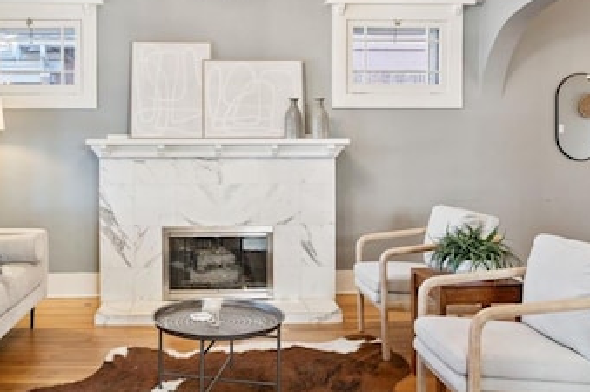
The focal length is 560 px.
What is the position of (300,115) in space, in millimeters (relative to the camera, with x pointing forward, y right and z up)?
(4580, 26, 664)

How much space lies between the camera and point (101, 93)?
4470mm

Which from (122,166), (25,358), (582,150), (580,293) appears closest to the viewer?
(580,293)

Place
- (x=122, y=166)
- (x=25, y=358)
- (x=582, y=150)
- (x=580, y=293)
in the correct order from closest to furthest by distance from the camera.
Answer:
(x=580, y=293)
(x=25, y=358)
(x=122, y=166)
(x=582, y=150)

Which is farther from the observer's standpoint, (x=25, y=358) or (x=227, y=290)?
(x=227, y=290)

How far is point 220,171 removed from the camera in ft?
14.3

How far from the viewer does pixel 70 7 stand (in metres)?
4.34

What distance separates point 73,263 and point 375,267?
2.50m

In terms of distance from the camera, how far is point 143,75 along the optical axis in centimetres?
444

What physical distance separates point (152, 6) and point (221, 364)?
293 cm

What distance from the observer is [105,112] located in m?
4.49

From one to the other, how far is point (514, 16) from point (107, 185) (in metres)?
3.41

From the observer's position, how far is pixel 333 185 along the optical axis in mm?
4526

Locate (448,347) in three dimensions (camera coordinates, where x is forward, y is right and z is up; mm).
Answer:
(2420, 601, -603)

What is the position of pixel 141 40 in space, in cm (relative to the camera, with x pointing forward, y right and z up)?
(447, -129, 130)

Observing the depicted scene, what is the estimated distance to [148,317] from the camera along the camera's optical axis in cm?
407

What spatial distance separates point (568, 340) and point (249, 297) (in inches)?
99.2

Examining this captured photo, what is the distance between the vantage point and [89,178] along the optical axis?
14.8ft

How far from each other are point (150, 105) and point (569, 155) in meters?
3.63

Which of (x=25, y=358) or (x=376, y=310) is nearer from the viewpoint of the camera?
(x=25, y=358)

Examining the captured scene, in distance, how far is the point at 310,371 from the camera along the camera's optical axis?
10.7ft

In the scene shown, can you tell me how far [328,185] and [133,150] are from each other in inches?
61.7

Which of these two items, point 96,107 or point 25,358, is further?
point 96,107
